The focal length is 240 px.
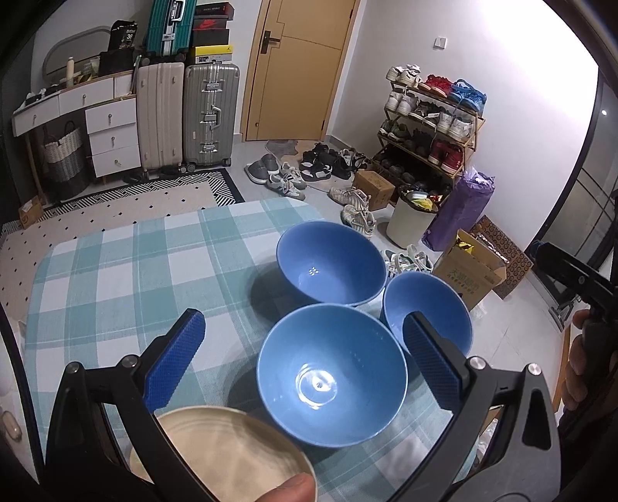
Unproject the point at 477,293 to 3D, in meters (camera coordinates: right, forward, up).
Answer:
(1.070, 1.124, -0.321)

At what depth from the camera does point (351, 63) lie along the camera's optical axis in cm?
230.4

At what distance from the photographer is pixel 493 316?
1248 mm

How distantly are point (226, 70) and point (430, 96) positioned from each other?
1.565 metres

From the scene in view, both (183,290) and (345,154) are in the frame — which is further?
(345,154)

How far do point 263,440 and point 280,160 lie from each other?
2.309 meters

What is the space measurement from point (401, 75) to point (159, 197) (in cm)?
213.7

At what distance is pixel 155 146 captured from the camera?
149.3 centimetres

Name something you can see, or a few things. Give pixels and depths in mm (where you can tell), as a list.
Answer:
- checked tablecloth [116, 270]: 397 mm
- shoe rack [429, 128]
- cardboard box [471, 270]: 1105 mm

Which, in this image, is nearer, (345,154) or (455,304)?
(455,304)

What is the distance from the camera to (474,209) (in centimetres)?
137.7

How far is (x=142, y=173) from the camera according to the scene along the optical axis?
5.205ft

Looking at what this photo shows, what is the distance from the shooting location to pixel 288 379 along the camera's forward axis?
0.319m

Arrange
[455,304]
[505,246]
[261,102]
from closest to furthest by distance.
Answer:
[455,304] < [505,246] < [261,102]

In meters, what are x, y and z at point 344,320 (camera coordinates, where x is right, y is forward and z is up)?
(0.063, 0.340, -0.120)

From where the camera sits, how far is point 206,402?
0.274m

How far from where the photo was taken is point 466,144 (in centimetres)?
129.1

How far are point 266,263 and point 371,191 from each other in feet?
4.867
